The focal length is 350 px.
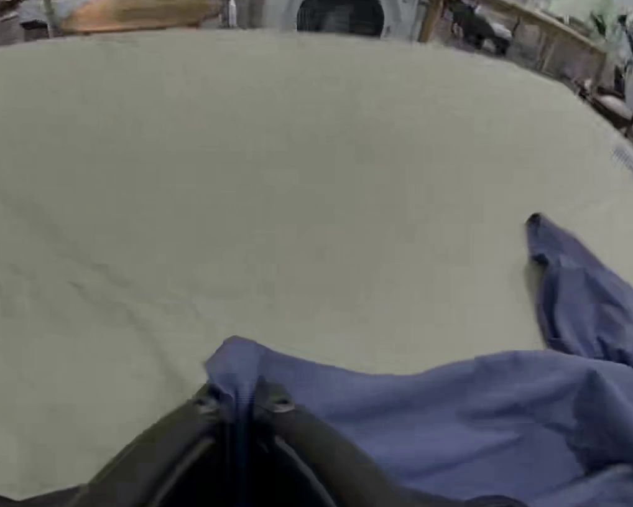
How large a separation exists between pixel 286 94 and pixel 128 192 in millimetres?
262

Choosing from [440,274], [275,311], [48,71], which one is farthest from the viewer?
[48,71]

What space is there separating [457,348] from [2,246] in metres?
0.34

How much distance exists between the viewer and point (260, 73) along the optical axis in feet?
1.52

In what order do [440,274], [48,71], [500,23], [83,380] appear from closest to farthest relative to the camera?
[83,380], [440,274], [48,71], [500,23]

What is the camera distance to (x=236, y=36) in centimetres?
58.9

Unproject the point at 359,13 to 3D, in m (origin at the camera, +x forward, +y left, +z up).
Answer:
(1.142, -0.205, 0.888)

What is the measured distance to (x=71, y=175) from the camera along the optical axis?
25.5 centimetres

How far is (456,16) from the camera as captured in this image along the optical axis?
3467 mm

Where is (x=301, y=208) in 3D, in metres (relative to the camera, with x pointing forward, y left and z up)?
(0.288, 0.012, 0.036)

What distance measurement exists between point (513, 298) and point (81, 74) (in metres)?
0.59

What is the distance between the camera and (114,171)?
27.1cm

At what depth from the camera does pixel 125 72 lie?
410 mm

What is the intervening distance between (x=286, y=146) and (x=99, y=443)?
0.30 metres

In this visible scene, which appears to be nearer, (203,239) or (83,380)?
(83,380)

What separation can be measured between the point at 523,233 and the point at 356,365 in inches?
9.70

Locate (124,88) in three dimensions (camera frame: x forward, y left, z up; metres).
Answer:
(0.375, 0.242, 0.215)

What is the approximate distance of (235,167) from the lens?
1.006 feet

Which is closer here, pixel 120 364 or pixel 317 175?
pixel 120 364

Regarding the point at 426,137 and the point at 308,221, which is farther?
the point at 426,137

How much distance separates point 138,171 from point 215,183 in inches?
2.82

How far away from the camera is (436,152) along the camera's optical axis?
0.40 meters

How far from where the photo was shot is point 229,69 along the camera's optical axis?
0.46m
